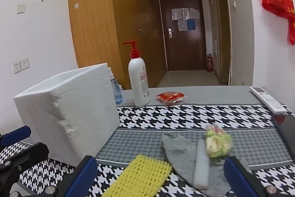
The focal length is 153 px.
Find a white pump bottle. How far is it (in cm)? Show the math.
Pixel: (138, 80)
Opposite edges: (131, 40), (143, 106)
Apparent span = √((143 − 131)² + (106 − 40)²) = 67 px
Real span ≈ 19.9 cm
Distance = focal length × real span ÷ apparent span = 153 × 19.9 ÷ 67 = 45.4 cm
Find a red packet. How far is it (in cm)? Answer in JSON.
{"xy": [170, 96], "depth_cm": 44.8}
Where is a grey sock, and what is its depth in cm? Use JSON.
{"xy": [182, 162], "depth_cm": 24.3}
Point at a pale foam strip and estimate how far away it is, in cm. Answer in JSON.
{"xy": [201, 167], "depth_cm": 22.1}
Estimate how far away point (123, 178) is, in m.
0.219
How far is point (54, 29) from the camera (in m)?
1.098
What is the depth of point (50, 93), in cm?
17.9
